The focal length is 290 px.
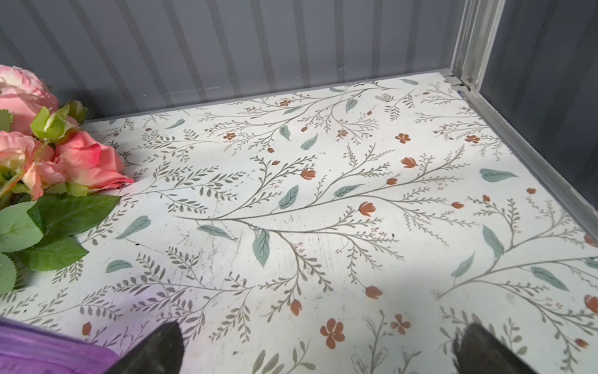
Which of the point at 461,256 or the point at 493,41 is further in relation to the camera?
the point at 493,41

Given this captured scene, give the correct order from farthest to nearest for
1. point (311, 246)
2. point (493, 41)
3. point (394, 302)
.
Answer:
point (493, 41) > point (311, 246) > point (394, 302)

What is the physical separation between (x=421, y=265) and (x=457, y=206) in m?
0.069

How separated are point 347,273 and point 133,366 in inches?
6.51

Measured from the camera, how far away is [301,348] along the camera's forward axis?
191 mm

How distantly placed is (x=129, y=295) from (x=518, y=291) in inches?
11.45

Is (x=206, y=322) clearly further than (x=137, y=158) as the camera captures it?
No

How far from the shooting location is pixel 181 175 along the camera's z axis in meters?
0.331

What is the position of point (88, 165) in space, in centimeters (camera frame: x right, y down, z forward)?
(-20.9, -2.0, 30.3)

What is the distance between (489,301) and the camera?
0.190 meters

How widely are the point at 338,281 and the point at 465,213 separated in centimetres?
12.6

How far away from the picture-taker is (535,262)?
0.663 ft

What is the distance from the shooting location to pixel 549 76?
29.7 cm

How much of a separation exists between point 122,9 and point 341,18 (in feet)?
0.957

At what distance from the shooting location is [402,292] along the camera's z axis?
0.204 meters

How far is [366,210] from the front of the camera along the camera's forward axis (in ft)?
0.849

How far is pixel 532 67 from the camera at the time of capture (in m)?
0.318

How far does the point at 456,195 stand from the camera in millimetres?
253

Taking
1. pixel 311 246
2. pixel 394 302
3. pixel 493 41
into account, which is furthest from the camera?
pixel 493 41

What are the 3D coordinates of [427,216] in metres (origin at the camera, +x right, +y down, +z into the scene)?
(0.114, 0.024, 0.244)

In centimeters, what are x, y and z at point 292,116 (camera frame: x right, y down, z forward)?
(-0.8, -9.0, 38.3)

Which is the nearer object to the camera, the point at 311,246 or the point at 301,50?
the point at 311,246

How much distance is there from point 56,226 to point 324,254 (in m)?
0.252
